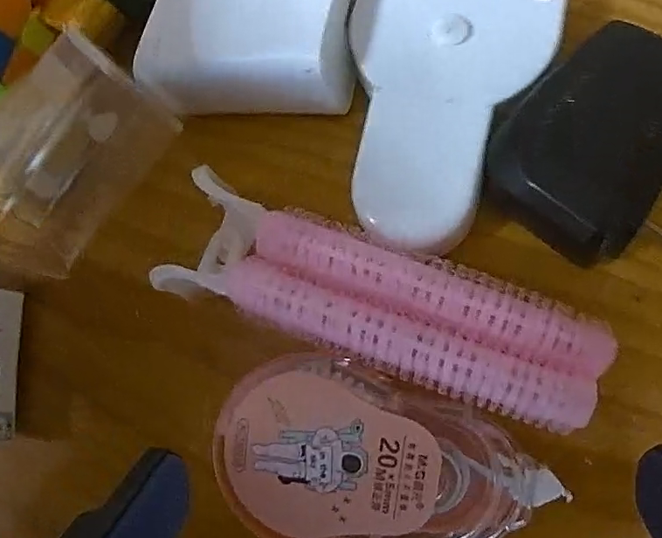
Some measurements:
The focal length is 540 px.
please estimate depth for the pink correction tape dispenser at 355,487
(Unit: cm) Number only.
11.3
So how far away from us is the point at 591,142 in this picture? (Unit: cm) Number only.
9.8
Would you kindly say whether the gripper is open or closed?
It is open.
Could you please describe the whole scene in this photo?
Several small items are spread over a brown wooden surface, including a pink hair roller clip with white handles and a tape dispenser decorated with an astronaut. Two white plastic objects and a dark, rounded object lie along the top, with a clear plastic item and some colourful pieces at the upper left. Two dark gripper tips are visible near the bottom corners.
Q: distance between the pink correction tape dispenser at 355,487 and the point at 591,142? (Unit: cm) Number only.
9.0
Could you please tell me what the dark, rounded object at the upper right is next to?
A white plastic object
